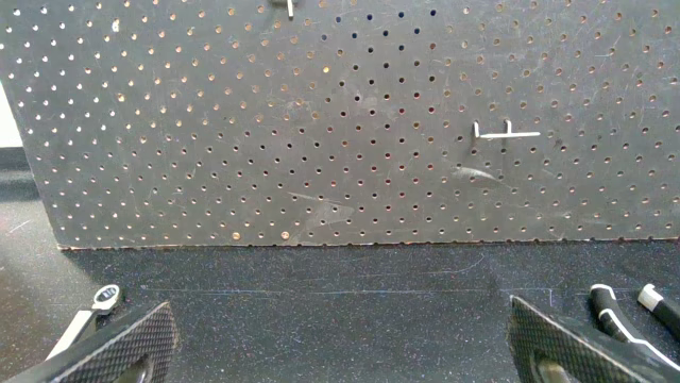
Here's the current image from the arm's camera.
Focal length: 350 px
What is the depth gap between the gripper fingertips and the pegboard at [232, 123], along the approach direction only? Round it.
The pegboard at [232, 123]: 24 centimeters.
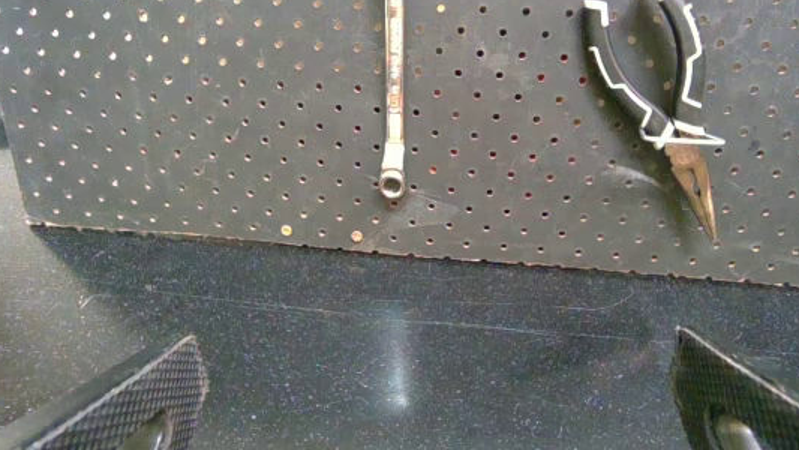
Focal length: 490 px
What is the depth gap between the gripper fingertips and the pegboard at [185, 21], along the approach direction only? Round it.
The pegboard at [185, 21]: 25 centimeters.
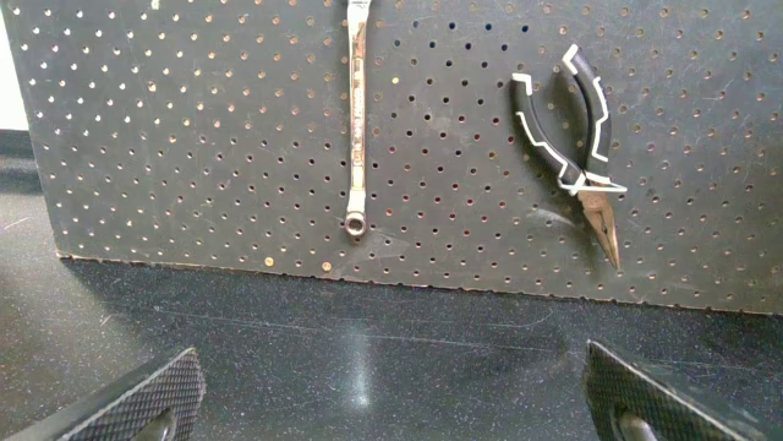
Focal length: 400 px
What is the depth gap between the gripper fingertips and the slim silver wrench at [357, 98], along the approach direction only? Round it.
The slim silver wrench at [357, 98]: 23 centimeters.
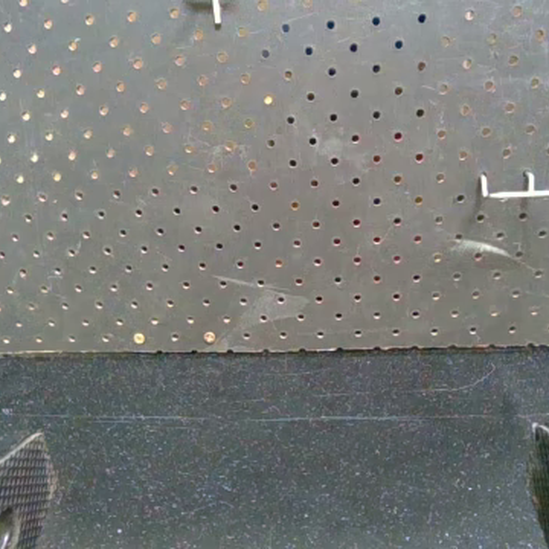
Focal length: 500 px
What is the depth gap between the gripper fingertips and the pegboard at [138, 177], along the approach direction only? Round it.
The pegboard at [138, 177]: 24 centimeters.
